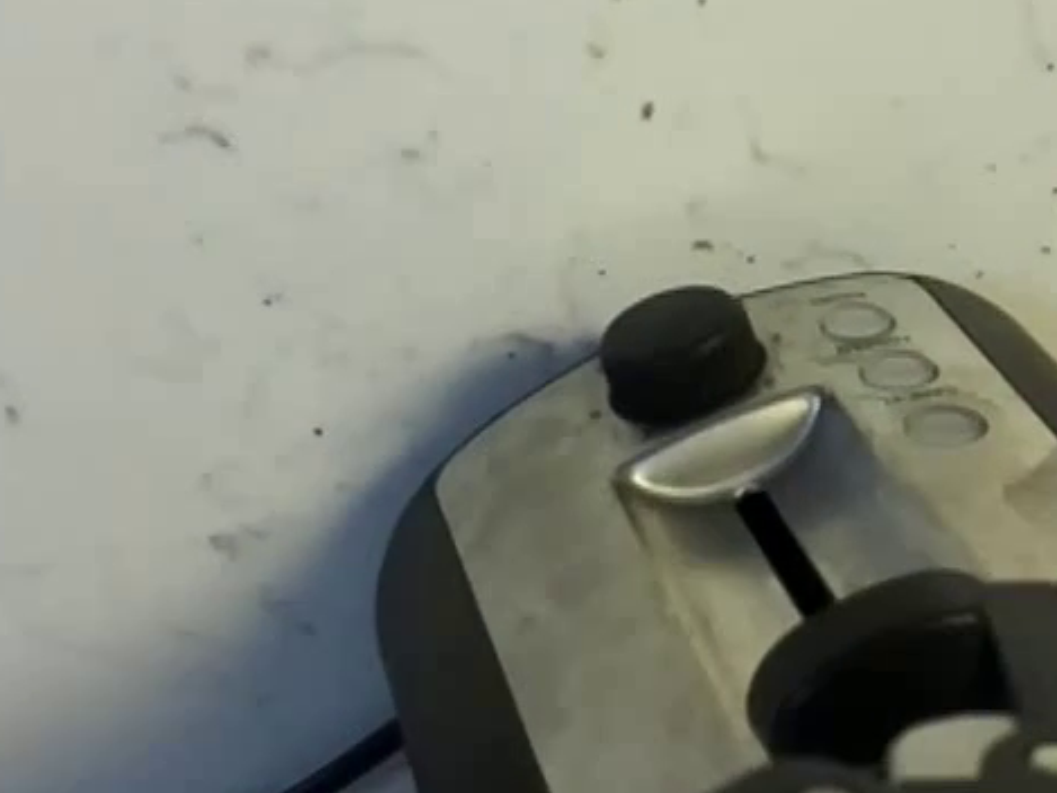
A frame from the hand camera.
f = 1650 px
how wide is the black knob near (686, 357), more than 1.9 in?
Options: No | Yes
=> No
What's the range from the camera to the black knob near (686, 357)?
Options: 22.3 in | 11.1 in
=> 11.1 in
